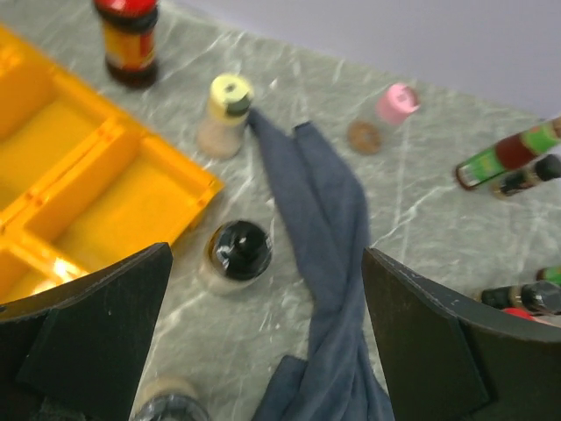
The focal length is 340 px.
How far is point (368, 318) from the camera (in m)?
0.455
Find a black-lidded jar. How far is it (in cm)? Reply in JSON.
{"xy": [238, 250], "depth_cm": 30.2}
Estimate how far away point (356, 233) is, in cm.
47.1
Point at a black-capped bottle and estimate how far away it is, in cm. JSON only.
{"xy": [544, 170], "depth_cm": 53.1}
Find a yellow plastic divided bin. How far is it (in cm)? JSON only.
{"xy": [96, 189], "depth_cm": 37.7}
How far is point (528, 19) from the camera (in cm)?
53.2
